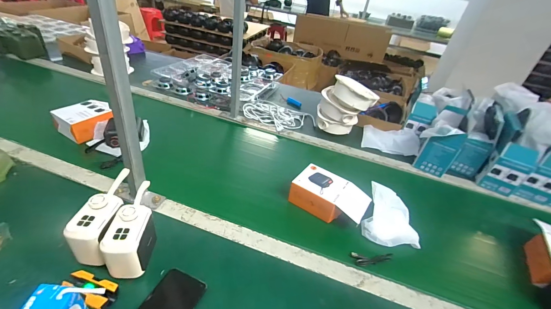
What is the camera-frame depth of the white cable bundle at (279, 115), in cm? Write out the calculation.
Edge pixels: (244, 104), (315, 126)
Real span across the view ≈ 27.7 cm
Apparent span = sqrt((315 - 244)^2 + (126 - 104)^2) = 74 px
Focal length ≈ 260 px
Depth = focal length * real span / apparent span = 260 * 27.7 / 74 = 97.3 cm
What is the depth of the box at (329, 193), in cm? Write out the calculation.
Edge pixels: (293, 179), (363, 216)
Real span across the view ≈ 18.8 cm
Apparent span = sqrt((363 - 293)^2 + (216 - 179)^2) = 79 px
Depth = focal length * real span / apparent span = 260 * 18.8 / 79 = 61.9 cm
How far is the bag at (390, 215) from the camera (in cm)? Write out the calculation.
Edge pixels: (388, 187), (388, 247)
Real span across the view ≈ 13.2 cm
Apparent span = 247 - 187 = 60 px
Depth = focal length * real span / apparent span = 260 * 13.2 / 60 = 57.2 cm
